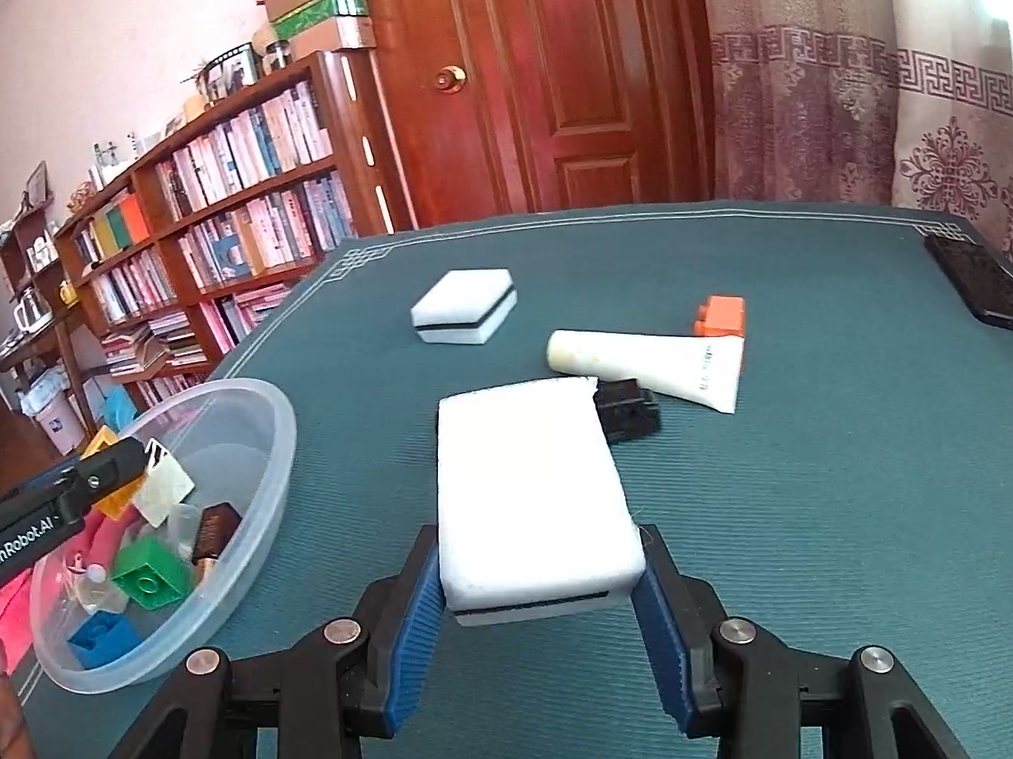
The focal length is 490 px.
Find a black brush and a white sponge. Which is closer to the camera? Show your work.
Black brush: at (626, 407), depth ≈ 21.0 cm
White sponge: at (527, 495), depth ≈ 11.3 cm
Compare the depths: 11.3 < 21.0
Closer to the camera: white sponge
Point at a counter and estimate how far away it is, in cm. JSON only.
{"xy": [900, 518], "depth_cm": 15.6}
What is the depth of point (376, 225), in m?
1.06
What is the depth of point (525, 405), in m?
0.13
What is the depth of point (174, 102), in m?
1.00
